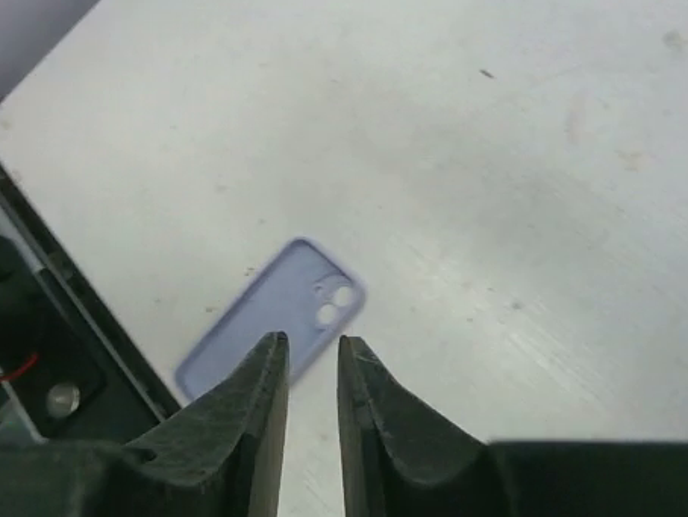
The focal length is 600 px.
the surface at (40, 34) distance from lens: 65.5 centimeters
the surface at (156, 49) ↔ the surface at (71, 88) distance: 10.0 centimeters
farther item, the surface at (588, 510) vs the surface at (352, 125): the surface at (352, 125)
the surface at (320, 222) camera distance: 46.1 centimeters
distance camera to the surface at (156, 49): 57.6 centimeters
